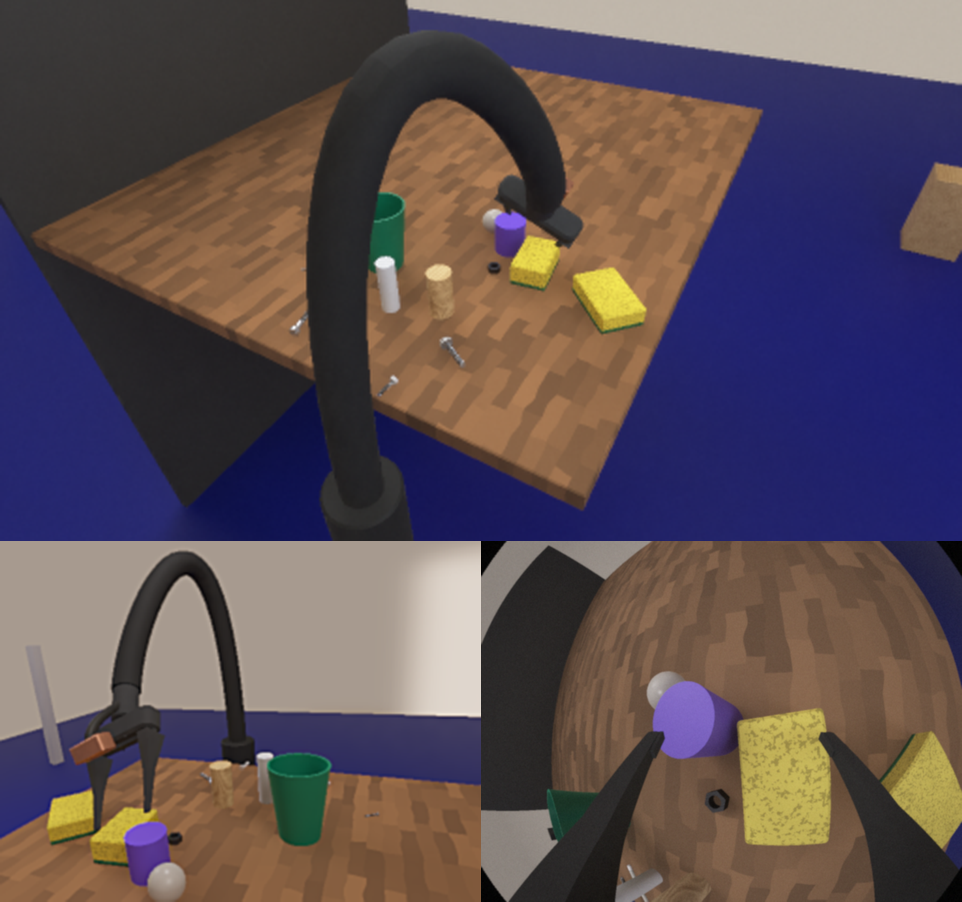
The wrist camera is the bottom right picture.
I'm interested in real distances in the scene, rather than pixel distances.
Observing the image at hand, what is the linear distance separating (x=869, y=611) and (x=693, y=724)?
205 mm

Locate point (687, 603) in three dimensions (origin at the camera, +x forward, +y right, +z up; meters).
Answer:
(0.213, -0.051, 0.172)

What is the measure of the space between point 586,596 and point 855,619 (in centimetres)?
108.6

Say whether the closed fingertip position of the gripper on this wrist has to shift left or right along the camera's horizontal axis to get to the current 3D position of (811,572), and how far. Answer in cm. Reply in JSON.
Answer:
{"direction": "right", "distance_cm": 9.9}

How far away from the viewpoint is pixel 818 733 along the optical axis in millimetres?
92

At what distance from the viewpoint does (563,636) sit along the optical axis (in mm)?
497

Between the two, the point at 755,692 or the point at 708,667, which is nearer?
the point at 755,692

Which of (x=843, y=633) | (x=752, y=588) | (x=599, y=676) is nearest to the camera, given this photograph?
(x=843, y=633)

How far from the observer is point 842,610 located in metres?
0.122

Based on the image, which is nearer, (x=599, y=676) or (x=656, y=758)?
(x=656, y=758)

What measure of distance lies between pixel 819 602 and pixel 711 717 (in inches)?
6.57

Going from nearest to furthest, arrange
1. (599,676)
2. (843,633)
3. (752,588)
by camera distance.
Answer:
1. (843,633)
2. (752,588)
3. (599,676)

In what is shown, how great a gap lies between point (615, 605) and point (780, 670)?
504 mm

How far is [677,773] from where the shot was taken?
177mm

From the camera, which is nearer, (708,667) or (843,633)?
(843,633)

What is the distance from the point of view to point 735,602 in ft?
0.581

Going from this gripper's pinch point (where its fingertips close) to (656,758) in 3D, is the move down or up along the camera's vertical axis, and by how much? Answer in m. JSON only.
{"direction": "down", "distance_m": 0.036}

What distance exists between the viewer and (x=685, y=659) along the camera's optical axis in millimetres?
194

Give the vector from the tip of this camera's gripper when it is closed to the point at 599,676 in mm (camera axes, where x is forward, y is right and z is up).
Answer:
(213, -275, 104)

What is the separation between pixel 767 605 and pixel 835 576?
104 millimetres

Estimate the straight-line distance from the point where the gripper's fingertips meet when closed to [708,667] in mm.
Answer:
113

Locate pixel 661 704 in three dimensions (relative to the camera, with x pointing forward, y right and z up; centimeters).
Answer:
(12.1, -4.4, 1.2)

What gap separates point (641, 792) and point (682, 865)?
109mm

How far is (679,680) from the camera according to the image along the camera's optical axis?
0.156 meters

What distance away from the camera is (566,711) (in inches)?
15.69

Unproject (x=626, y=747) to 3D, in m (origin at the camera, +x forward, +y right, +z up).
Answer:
(0.220, -0.134, -0.036)

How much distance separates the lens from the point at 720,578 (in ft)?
0.641
